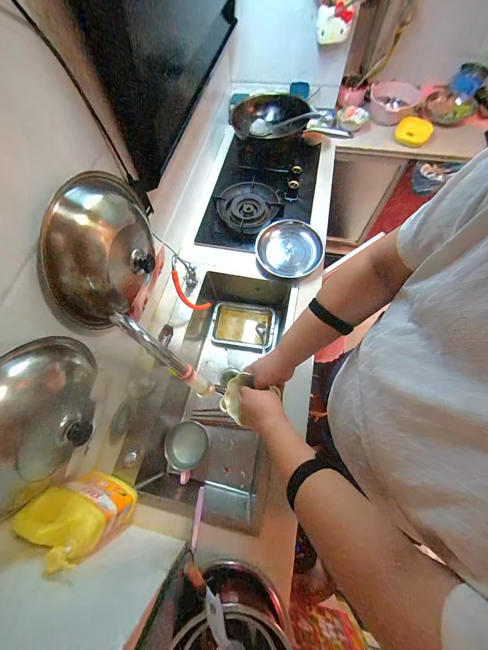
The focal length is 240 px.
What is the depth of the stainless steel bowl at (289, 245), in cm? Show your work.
Opposite edges: (254, 249), (324, 249)
Actual size: about 25.3 cm
Apparent size = 324 - 254 = 70 px
Depth = focal length * actual size / apparent size = 240 * 25.3 / 70 = 86.7 cm
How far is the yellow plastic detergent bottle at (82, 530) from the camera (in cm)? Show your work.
Opposite edges: (34, 545), (124, 482)
Actual size: about 22.5 cm
Apparent size = sqrt((124 - 34)^2 + (545 - 482)^2) = 110 px
Depth = focal length * actual size / apparent size = 240 * 22.5 / 110 = 49.1 cm
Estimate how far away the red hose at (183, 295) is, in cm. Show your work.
Opposite edges: (171, 271), (209, 307)
Actual size: about 15.3 cm
Apparent size = sqrt((209 - 171)^2 + (307 - 271)^2) = 52 px
Depth = focal length * actual size / apparent size = 240 * 15.3 / 52 = 70.6 cm
